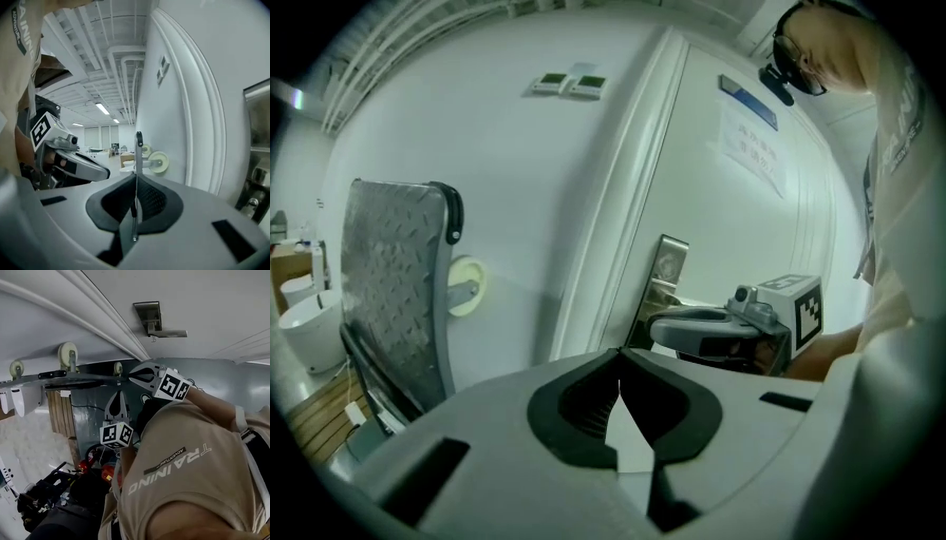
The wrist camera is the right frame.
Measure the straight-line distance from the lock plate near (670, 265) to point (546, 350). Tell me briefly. Close to 0.361 m.
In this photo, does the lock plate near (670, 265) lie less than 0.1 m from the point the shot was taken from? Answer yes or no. no
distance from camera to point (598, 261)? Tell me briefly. Somewhere near 0.326 m.
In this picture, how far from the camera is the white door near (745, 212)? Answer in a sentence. It's 0.354 m away.
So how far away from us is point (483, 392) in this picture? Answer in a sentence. Its depth is about 0.044 m.
